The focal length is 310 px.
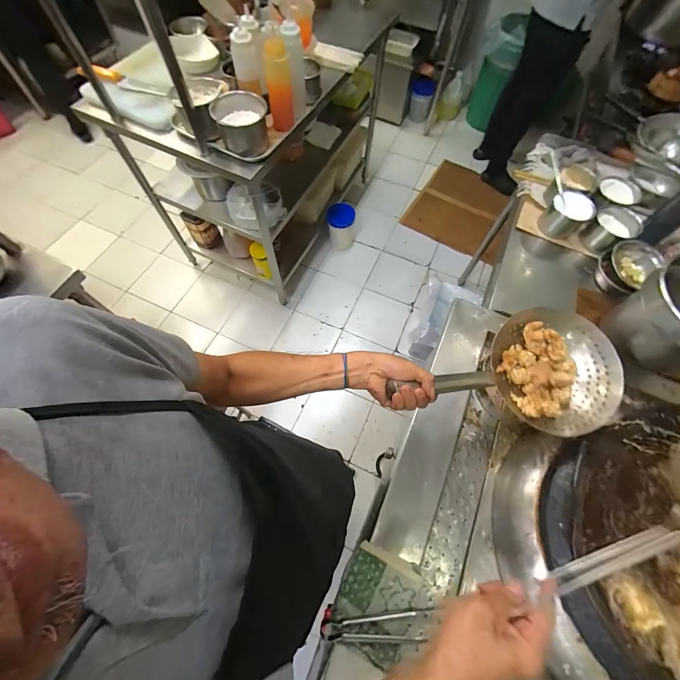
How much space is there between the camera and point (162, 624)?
0.182m

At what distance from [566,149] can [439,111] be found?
158.9 centimetres

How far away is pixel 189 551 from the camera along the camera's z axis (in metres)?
0.218

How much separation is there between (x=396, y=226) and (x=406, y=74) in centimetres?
92.9

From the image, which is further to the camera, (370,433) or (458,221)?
(458,221)

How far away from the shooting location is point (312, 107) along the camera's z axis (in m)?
1.084

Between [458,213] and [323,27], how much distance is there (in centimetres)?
107.0

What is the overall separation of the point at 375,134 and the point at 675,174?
1562mm

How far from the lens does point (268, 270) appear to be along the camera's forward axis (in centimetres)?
144.1

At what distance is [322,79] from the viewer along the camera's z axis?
973 millimetres

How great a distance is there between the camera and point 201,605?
208 mm

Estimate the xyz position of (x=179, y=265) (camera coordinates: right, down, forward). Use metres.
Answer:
(-0.898, -0.414, 1.716)

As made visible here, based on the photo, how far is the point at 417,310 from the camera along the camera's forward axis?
1.617 meters

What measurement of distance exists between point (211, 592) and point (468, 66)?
2670 millimetres

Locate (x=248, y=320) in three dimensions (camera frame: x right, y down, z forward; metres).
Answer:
(-0.501, -0.108, 1.675)

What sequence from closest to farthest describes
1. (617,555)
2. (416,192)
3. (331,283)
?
(617,555) < (331,283) < (416,192)

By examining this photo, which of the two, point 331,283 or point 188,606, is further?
point 331,283

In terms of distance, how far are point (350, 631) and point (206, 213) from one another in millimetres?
1386

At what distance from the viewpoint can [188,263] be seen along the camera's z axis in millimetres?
1700

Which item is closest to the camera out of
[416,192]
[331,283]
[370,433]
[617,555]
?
[617,555]

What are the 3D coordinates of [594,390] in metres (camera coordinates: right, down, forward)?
(0.476, 0.094, 0.573)

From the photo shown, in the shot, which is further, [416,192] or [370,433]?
[416,192]

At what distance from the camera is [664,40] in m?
1.376
